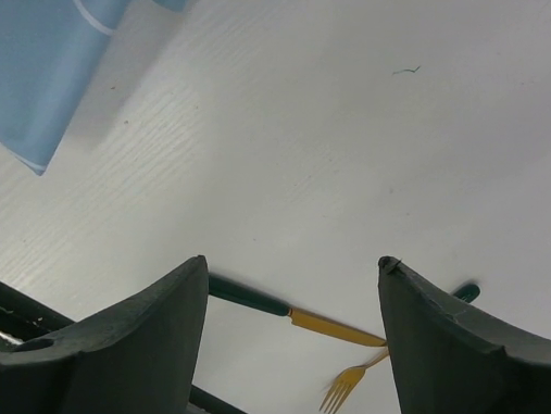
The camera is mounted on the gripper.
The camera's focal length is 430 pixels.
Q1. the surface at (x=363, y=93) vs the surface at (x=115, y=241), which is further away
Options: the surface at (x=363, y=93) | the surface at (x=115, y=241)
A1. the surface at (x=115, y=241)

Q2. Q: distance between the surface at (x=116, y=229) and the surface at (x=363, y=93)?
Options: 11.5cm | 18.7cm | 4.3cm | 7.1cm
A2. 18.7cm

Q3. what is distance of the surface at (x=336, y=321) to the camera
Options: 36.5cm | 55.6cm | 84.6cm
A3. 36.5cm

